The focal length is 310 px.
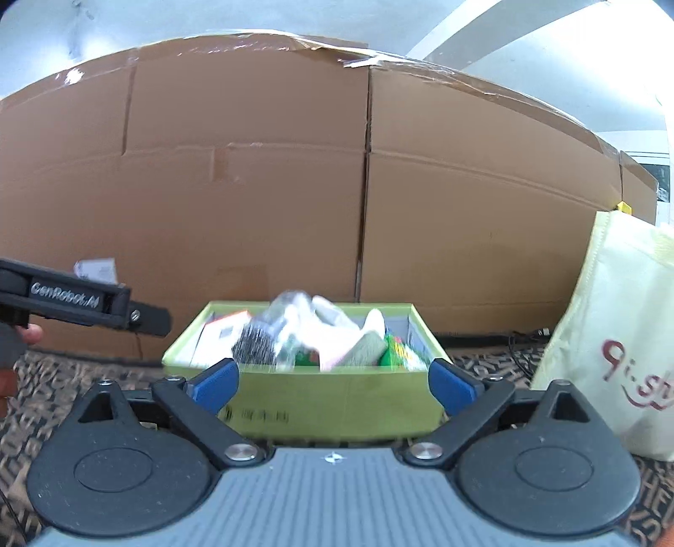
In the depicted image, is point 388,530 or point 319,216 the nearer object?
point 388,530

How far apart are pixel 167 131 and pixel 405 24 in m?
1.81

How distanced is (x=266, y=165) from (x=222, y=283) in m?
0.18

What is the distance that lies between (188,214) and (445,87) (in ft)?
1.48

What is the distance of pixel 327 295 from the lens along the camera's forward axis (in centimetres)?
48.0

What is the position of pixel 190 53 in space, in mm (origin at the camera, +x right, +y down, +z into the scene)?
(-212, -345, 336)

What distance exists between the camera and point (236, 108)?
38.0cm

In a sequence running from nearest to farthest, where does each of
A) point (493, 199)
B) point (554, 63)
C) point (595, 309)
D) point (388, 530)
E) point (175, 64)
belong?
point (388, 530) → point (595, 309) → point (175, 64) → point (493, 199) → point (554, 63)

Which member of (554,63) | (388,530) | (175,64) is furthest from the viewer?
(554,63)

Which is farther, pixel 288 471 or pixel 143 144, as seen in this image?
pixel 143 144

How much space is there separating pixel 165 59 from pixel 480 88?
0.52 metres

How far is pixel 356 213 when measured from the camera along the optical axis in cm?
45.3

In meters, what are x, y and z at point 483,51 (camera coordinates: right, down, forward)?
(0.906, -1.394, 1.323)

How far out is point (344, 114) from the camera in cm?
40.9

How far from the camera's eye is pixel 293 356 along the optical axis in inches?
11.72

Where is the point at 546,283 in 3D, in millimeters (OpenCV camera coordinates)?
(451, -1, 550)

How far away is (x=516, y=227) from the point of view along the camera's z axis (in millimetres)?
503

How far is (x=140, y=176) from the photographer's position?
378 millimetres

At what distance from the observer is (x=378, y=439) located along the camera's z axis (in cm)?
29.8

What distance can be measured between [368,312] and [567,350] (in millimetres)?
276

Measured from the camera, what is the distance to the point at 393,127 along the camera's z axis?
425mm

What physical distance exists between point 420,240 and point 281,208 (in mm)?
220
